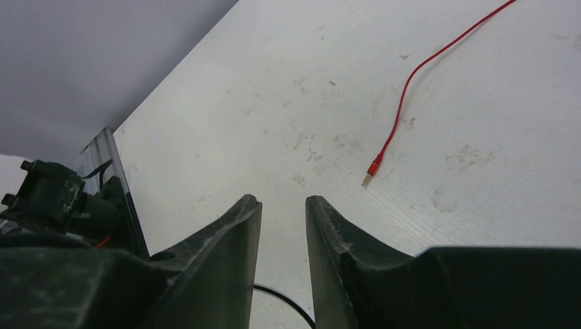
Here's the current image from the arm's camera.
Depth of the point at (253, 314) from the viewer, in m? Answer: 0.30 meters
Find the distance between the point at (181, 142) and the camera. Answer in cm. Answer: 51 centimeters
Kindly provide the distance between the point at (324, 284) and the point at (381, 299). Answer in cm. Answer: 5 centimeters
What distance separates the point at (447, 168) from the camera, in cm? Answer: 27 centimeters
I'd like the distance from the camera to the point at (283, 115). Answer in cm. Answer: 41 centimeters
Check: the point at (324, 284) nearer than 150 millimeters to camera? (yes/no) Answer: yes
